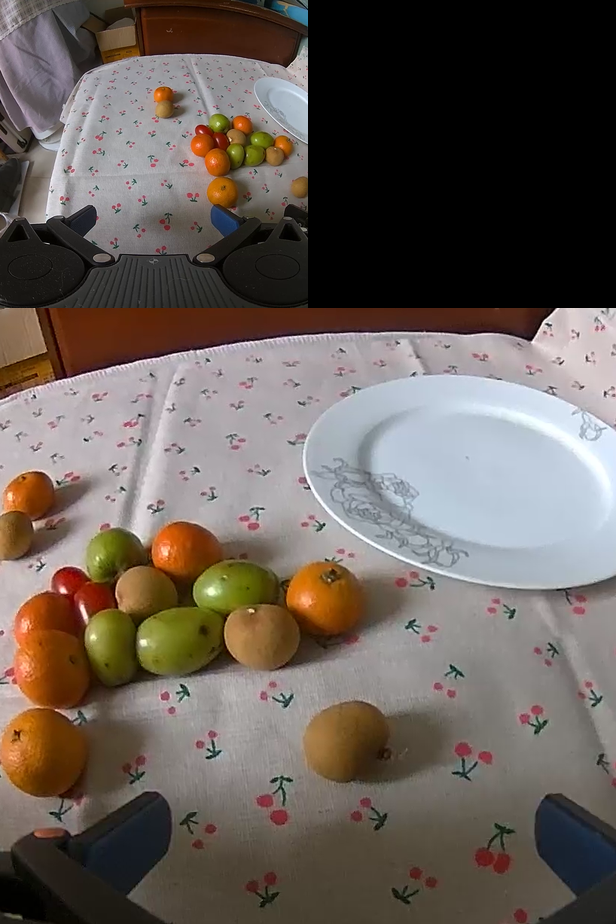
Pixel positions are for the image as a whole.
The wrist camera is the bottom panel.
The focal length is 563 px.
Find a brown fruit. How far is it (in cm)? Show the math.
Position in the image: (346, 739)
Endpoints: (304, 752), (389, 731)
Span in the image = √((389 − 304)² + (752 − 731)²) = 88 px
Real span ≈ 3.0 cm
Depth = focal length × real span / span in the image = 563 × 3.0 / 88 = 19.2 cm
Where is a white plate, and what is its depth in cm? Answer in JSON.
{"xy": [484, 480], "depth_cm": 29.8}
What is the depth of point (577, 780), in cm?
19.5
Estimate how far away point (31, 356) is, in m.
0.48
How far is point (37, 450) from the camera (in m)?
0.34
